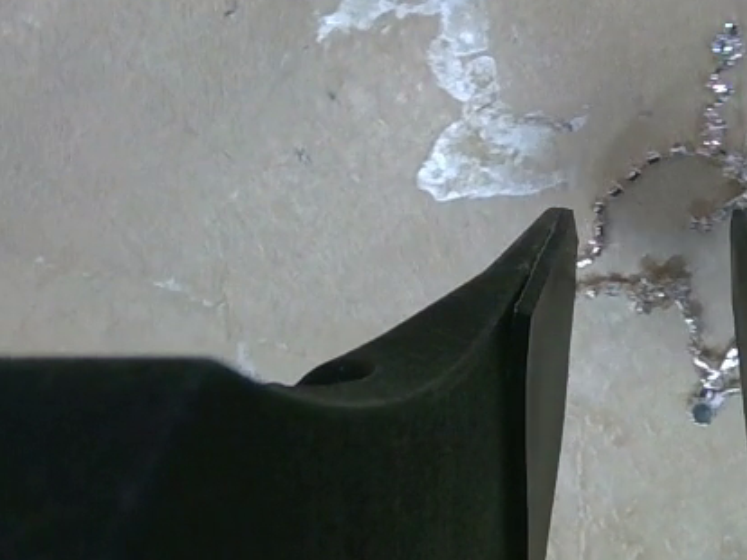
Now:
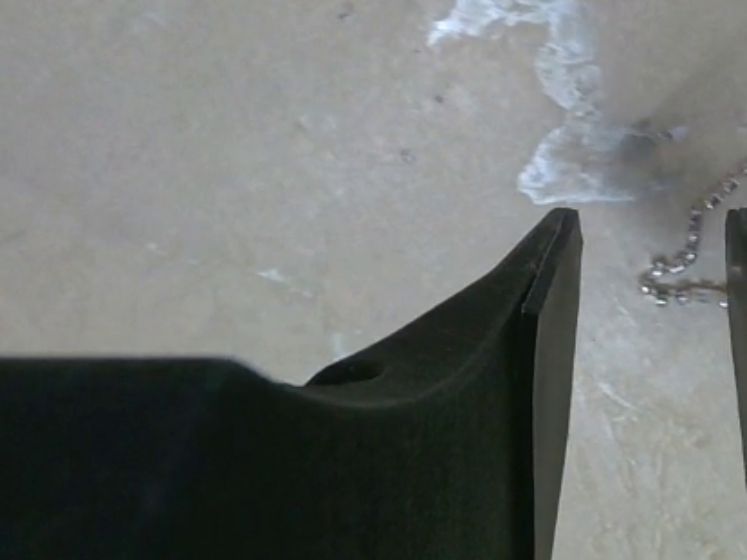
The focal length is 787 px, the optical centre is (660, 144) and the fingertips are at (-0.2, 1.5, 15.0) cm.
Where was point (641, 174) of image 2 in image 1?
[542, 166]
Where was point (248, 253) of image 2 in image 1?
[142, 263]
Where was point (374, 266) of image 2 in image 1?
[275, 271]
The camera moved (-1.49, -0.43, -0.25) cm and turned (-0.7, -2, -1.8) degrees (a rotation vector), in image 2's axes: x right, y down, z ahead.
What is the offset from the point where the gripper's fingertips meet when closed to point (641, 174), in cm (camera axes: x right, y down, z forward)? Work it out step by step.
Same point in image 1: (542, 166)
Lens distortion: small
With the camera's turn undone = (542, 166) rotated by (0.7, 2, 1.8) degrees = (569, 153)
Shift in x = 569 - 641 = -72 px
Pixels from centre = 569 - 660 = -91 px
Depth = (focal length · move right - pixels from centre · move ahead) / shift = (787 · (-1.49) - (-91) · (-0.25)) / (-72) = (-1172.63 - 22.75) / (-72) = -1195.38 / (-72) = 16.6 cm
Right of the camera = (x - centre x) · depth / focal length = (641 - 660) · 16.6 / 787 = -0.4 cm
Down from the camera = (y - centre y) · depth / focal length = (174 - 144) · 16.6 / 787 = 0.6 cm
Offset = (right, down, depth) - fingertips = (-0.4, 0.6, 16.6) - (-0.2, 1.5, 15.0) = (-0.2, -0.9, 1.6) cm
Between the fingers? no
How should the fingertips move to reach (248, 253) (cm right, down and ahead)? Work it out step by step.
Same point in image 1: (142, 263)
Lens distortion: small
With the camera's turn undone = (142, 263) rotated by (0.7, 2, 1.8) degrees = (178, 235)
Shift in x = 178 - 248 = -70 px
Pixels from centre = 178 - 660 = -482 px
Depth = (focal length · move right - pixels from centre · move ahead) / shift = (787 · (-1.49) - (-482) · (-0.25)) / (-70) = (-1172.63 - 120.5) / (-70) = -1293.13 / (-70) = 18.5 cm
Right of the camera = (x - centre x) · depth / focal length = (248 - 660) · 18.5 / 787 = -9.7 cm
Down from the camera = (y - centre y) · depth / focal length = (253 - 144) · 18.5 / 787 = 2.6 cm
Offset = (right, down, depth) - fingertips = (-9.7, 2.6, 18.5) - (-0.2, 1.5, 15.0) = (-9.5, 1.1, 3.5) cm
Between the fingers? no
